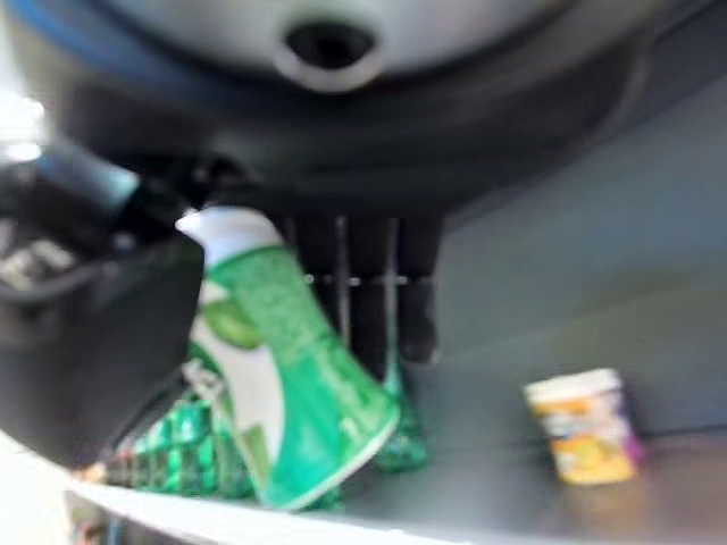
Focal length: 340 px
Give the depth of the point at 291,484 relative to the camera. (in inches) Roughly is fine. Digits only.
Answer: 3
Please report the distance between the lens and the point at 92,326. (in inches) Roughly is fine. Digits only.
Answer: 2
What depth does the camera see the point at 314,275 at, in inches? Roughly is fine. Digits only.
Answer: 5
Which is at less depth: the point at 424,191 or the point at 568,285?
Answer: point at 424,191
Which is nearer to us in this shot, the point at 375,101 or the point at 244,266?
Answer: point at 375,101
